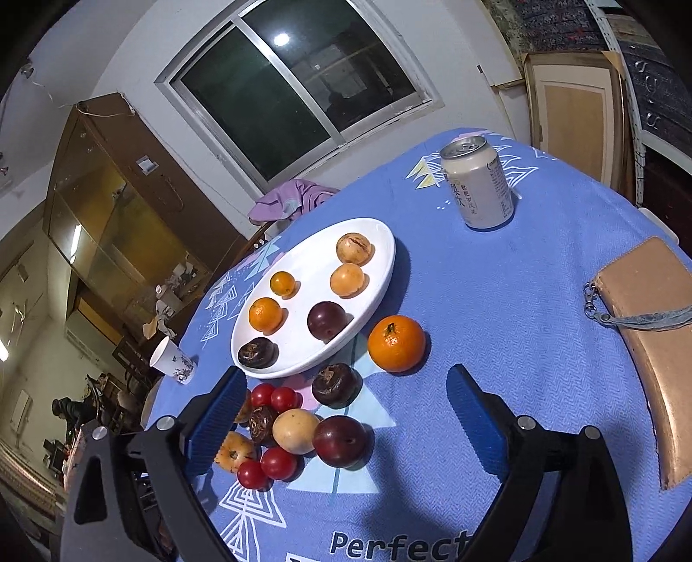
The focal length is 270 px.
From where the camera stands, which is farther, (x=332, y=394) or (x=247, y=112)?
(x=247, y=112)

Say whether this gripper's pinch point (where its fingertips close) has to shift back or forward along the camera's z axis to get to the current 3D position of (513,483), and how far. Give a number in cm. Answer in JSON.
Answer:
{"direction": "back", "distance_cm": 8.4}

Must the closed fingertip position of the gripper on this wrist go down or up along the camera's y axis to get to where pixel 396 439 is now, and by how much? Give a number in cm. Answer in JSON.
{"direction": "down", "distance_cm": 6.7}

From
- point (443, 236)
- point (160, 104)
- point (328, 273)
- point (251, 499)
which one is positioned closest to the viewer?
point (251, 499)

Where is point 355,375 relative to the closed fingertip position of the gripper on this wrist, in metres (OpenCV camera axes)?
(0.006, 0.036, 0.103)

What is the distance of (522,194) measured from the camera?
0.800ft

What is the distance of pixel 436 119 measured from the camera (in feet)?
3.500

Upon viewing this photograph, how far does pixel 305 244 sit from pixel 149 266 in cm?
156.7

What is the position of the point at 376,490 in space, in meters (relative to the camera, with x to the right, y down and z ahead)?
(0.019, 0.135, 0.146)

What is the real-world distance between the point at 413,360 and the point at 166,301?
150.5cm

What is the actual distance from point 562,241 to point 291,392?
0.955ft

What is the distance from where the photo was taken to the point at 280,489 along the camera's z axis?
0.183 m

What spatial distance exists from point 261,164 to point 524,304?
5.276ft

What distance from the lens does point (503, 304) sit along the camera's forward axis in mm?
188

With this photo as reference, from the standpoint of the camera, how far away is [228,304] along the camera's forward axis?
22.33 inches

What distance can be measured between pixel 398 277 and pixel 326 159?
1243mm

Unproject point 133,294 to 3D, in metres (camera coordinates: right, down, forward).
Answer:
(-1.589, -0.001, 1.504)

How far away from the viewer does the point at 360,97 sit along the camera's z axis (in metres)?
1.120

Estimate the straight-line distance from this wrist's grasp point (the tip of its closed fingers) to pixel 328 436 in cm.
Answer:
6.9

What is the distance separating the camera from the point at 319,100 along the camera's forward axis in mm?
1129

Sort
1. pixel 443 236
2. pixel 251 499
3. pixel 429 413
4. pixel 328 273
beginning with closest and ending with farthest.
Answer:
1. pixel 429 413
2. pixel 251 499
3. pixel 443 236
4. pixel 328 273

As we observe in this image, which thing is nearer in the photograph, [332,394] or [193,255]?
[332,394]

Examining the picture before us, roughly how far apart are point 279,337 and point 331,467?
0.619ft

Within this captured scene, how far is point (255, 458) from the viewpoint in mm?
217

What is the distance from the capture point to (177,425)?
6.4 centimetres

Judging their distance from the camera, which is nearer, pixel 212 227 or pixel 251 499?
pixel 251 499

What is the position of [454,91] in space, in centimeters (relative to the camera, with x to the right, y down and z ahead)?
(52.7, -100.4, 94.6)
